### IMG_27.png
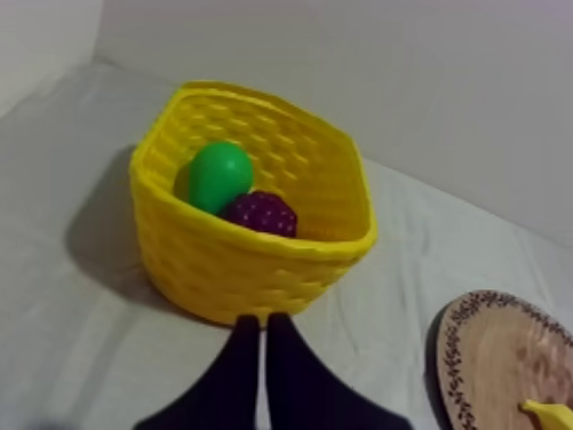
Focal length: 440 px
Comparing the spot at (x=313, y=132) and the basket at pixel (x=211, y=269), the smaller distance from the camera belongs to the basket at pixel (x=211, y=269).
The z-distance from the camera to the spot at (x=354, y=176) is 393 millimetres.
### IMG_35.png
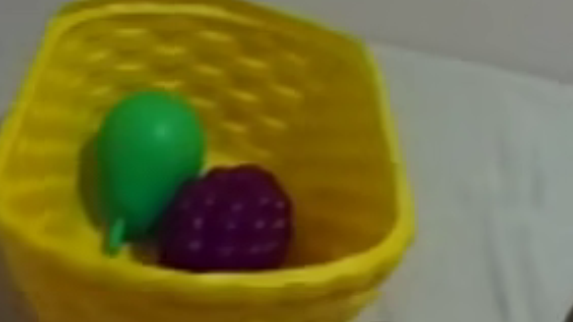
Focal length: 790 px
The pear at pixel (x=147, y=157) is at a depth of 418 millimetres.
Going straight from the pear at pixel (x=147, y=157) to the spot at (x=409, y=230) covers 160 millimetres.
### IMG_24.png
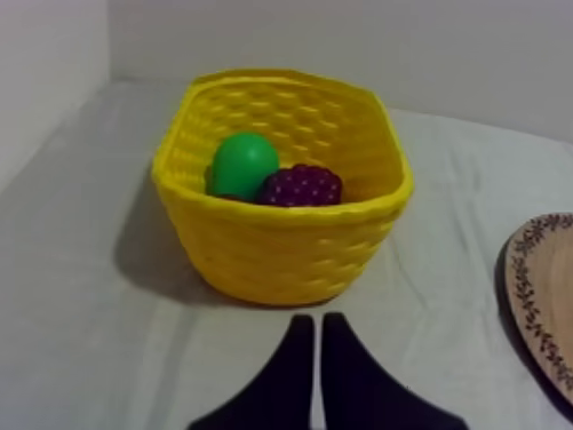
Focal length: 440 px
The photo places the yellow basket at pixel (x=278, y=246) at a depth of 287 millimetres.
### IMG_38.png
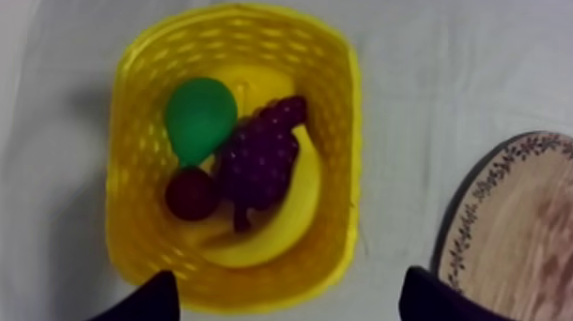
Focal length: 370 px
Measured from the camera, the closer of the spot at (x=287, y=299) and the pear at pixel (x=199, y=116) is the spot at (x=287, y=299).
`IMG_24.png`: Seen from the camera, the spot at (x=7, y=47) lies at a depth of 402 millimetres.
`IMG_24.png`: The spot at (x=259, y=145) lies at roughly 410 millimetres from the camera.
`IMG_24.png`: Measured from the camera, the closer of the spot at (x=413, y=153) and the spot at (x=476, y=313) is the spot at (x=476, y=313).
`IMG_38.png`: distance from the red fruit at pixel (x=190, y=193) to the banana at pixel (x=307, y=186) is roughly 106 millimetres
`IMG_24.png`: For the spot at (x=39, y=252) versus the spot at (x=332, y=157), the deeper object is the spot at (x=332, y=157).
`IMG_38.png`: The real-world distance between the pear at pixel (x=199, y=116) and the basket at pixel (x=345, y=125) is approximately 123 millimetres.
